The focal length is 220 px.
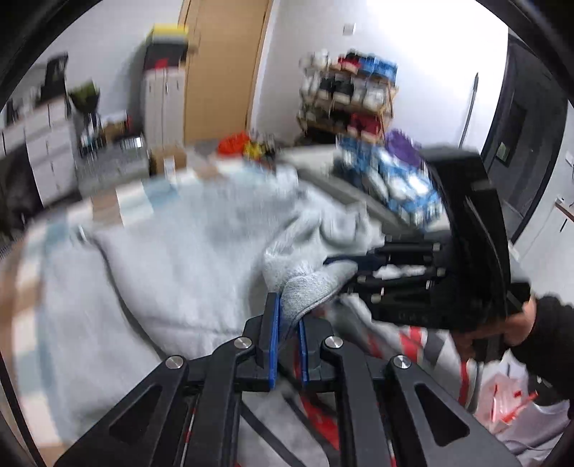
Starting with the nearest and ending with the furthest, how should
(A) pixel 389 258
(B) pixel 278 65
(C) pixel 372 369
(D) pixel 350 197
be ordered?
(C) pixel 372 369, (A) pixel 389 258, (D) pixel 350 197, (B) pixel 278 65

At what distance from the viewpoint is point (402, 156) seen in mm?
992

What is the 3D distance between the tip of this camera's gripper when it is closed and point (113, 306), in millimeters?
171

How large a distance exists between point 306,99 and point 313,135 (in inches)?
10.45

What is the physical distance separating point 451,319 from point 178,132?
1.515m

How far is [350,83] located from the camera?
0.977 metres

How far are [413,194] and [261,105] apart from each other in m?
1.925

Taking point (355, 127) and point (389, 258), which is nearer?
point (389, 258)

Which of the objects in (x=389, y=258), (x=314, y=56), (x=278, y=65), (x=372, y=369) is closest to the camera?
(x=372, y=369)

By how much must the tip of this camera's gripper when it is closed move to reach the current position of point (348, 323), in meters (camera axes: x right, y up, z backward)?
(0.049, -0.026, -0.028)

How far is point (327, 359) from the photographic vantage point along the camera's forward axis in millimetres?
72

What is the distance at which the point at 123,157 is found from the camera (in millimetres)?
832

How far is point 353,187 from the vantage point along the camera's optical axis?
1.269 ft

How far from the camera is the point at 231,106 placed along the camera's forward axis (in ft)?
5.500

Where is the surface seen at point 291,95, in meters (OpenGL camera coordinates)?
(0.046, 1.223, -1.509)

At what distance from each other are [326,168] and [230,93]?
5.777 feet

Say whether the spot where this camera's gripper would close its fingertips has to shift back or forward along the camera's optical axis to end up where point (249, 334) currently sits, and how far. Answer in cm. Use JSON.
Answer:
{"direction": "back", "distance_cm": 4.6}

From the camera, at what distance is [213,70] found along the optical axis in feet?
4.347

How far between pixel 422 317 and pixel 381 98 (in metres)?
1.248

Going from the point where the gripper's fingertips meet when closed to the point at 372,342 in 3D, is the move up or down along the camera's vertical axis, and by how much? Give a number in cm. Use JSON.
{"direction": "down", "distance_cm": 3.5}

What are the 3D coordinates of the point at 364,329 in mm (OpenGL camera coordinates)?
(58, -63, -149)

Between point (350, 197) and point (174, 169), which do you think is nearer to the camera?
point (350, 197)

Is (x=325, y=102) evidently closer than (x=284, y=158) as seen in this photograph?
No

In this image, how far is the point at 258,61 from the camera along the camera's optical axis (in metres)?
1.476

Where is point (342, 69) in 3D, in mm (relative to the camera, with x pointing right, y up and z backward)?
(326, 1012, -943)

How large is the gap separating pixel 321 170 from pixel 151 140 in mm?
1194

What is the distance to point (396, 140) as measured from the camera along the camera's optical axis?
3.232ft
